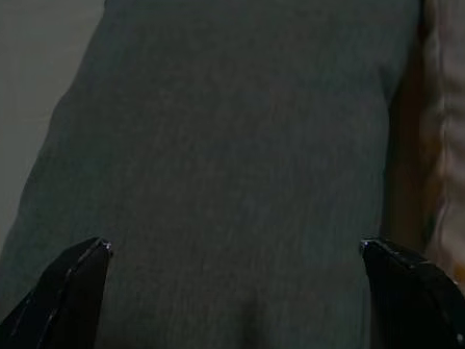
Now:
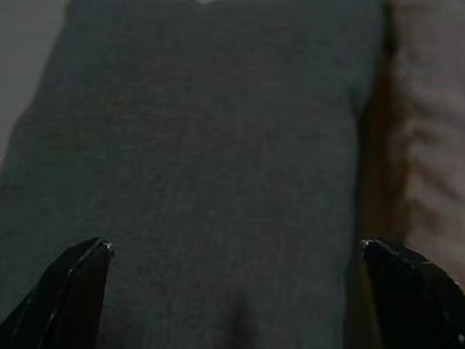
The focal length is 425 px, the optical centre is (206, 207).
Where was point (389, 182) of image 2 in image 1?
[421, 162]
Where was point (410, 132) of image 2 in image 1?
[443, 109]
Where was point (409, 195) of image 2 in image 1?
[441, 171]
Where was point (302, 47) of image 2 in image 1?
[333, 29]
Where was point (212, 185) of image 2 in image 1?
[243, 158]
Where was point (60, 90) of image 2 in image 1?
[100, 71]
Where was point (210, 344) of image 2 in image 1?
[238, 307]
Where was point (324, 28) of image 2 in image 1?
[356, 11]
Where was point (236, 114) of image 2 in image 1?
[267, 91]
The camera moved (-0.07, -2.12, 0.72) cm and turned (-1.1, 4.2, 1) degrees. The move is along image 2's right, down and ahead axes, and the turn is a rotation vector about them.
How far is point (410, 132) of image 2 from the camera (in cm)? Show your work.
In image 1: (443, 109)
Lens distortion: small
With the camera's turn undone = (443, 109) rotated by (1.1, -4.2, -1) degrees = (403, 100)
Parallax in y = 100 - 132 = -32 px
Pixels from centre = 100 - 207 = -107 px
Depth = (focal length * move down - pixels from centre * move ahead) / parallax = (425 * (-2.12) - (-107) * 0.72) / (-32) = (-901 - (-77.04)) / (-32) = -823.96 / (-32) = 25.7 cm
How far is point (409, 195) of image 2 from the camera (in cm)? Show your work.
In image 1: (441, 171)
Lens distortion: small
With the camera's turn undone = (441, 171) rotated by (1.1, -4.2, -1) degrees = (402, 161)
Parallax in y = 161 - 195 = -34 px
Pixels from centre = 161 - 207 = -46 px
Depth = (focal length * move down - pixels from centre * move ahead) / parallax = (425 * (-2.12) - (-46) * 0.72) / (-34) = (-901 - (-33.12)) / (-34) = -867.88 / (-34) = 25.5 cm
